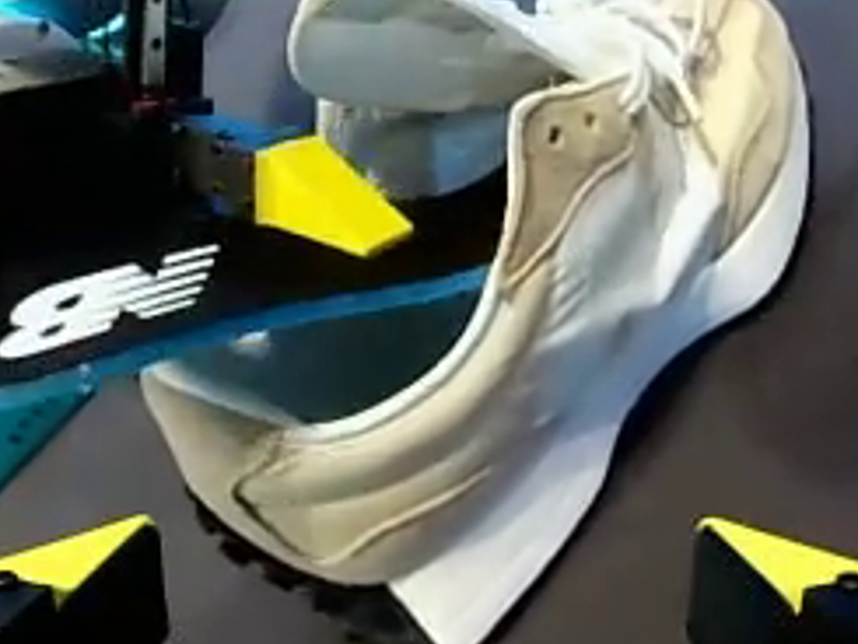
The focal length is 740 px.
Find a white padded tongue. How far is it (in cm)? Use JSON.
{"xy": [386, 33], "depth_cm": 19.6}
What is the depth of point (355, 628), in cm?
23.0
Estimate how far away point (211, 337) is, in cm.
14.4
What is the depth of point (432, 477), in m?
0.18
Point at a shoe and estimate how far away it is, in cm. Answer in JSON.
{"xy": [418, 453], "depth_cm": 17.2}
